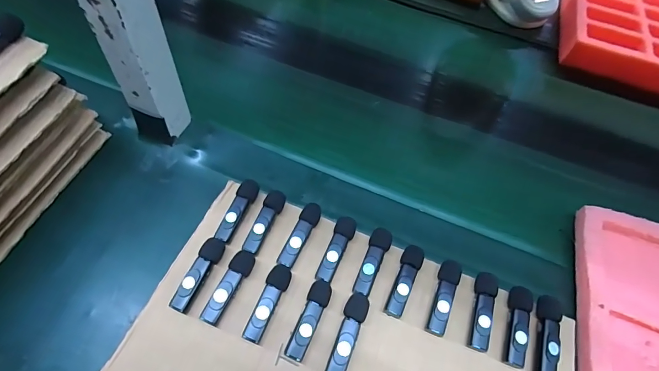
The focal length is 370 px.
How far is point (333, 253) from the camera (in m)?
0.33
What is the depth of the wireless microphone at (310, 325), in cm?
30.5
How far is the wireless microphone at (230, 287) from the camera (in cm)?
31.2
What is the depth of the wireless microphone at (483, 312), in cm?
31.6
